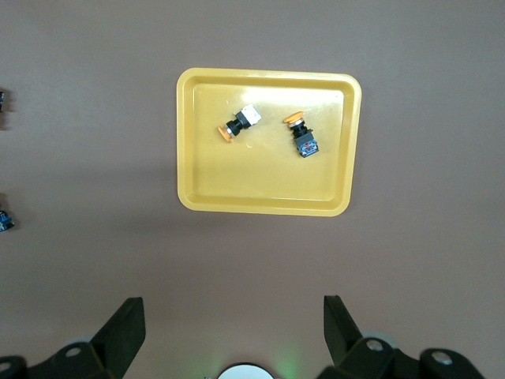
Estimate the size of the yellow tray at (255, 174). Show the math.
Actual span ≈ 33.2 cm
Opposite edges: (176, 137), (355, 146)
Span in pixels = √((355 − 176)² + (146 − 137)²) = 179 px
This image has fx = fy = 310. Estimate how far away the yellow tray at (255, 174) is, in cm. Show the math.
Distance from the camera = focal length × actual span ÷ span in pixels = 310 × 33.2 ÷ 179 = 57.5 cm
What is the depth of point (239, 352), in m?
0.70
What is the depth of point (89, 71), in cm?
57.0
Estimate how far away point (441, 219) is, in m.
0.61
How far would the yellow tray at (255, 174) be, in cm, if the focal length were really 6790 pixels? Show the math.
Distance from the camera = focal length × actual span ÷ span in pixels = 6790 × 33.2 ÷ 179 = 1259.4 cm
